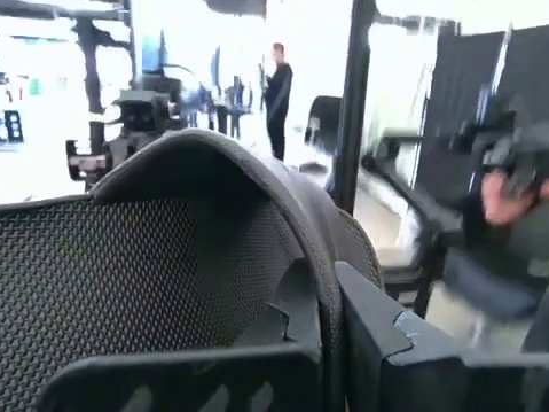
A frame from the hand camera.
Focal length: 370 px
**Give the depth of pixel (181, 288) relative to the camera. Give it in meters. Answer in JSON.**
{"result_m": 0.153}

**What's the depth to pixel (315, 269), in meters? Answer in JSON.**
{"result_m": 0.085}

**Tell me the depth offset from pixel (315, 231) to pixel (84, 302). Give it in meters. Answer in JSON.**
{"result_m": 0.051}

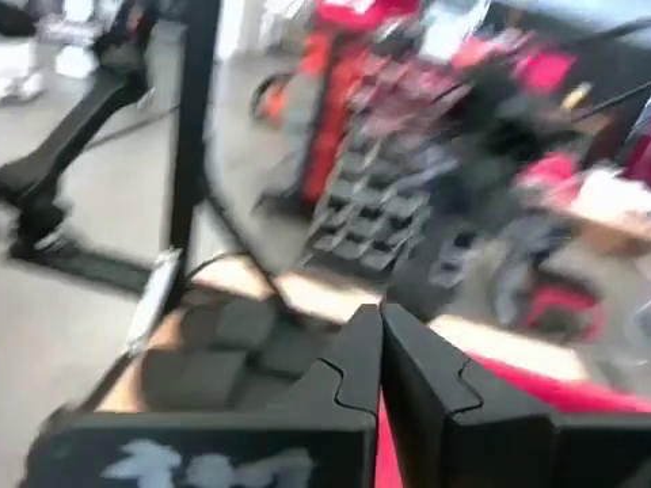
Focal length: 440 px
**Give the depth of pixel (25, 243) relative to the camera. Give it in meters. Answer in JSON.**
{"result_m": 0.690}

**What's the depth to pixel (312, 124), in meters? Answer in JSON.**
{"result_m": 2.531}

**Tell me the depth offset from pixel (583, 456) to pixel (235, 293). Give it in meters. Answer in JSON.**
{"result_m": 0.707}

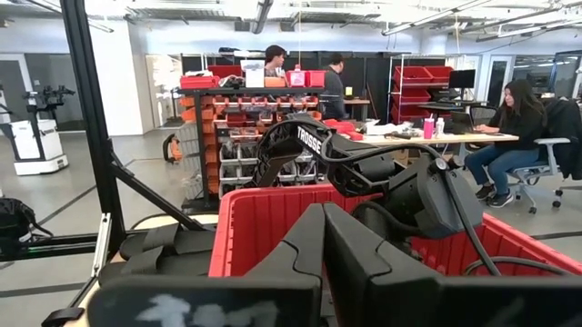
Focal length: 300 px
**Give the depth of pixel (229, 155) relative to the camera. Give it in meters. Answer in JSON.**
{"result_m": 2.440}

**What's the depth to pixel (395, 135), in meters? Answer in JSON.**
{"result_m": 2.603}

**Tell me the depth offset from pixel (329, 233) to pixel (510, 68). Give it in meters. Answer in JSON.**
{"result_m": 5.055}

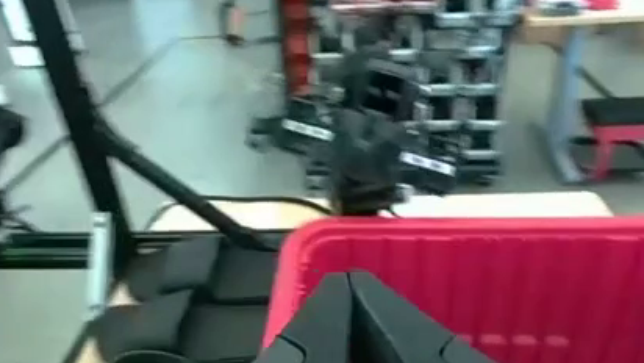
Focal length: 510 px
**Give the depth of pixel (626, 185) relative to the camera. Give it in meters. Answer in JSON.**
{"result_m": 2.368}

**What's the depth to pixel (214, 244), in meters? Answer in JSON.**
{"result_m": 0.696}

